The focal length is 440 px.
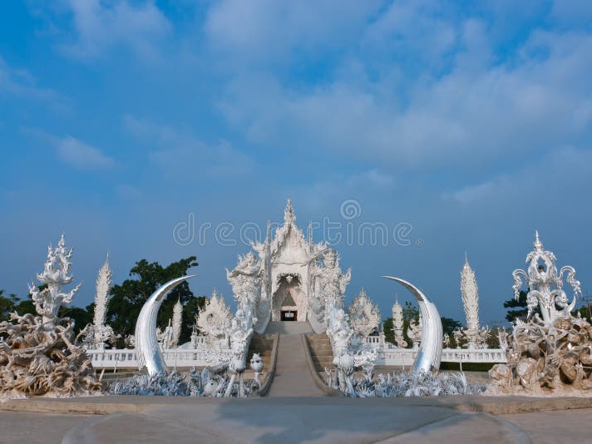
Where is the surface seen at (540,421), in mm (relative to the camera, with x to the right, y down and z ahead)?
(3166, 2599, 5624)

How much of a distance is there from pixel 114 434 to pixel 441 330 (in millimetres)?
9296

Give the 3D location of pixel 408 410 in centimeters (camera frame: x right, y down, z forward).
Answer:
(151, 252, 580)

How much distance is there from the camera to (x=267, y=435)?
439 cm

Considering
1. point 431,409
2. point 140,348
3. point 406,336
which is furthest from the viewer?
point 406,336

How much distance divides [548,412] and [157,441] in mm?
5606

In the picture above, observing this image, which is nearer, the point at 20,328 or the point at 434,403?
the point at 434,403

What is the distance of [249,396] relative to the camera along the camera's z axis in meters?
9.13

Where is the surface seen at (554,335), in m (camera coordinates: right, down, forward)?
(4.84, 2.14, 8.13)

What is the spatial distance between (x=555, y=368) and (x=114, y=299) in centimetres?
3982

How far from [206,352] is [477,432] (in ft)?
38.6

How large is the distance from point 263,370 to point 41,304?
737cm

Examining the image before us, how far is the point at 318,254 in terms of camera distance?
25616 mm

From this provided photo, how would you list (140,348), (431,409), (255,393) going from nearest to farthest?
(431,409)
(255,393)
(140,348)

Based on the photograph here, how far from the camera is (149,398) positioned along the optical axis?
23.3 ft

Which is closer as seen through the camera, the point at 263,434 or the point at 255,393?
the point at 263,434

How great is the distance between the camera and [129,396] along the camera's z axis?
7804 millimetres

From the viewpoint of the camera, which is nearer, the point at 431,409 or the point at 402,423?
the point at 402,423

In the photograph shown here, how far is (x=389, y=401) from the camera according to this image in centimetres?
682

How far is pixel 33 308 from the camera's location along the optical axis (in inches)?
1376

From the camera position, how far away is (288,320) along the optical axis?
2961 centimetres

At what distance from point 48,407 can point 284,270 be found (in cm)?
2214

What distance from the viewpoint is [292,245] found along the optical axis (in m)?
29.3
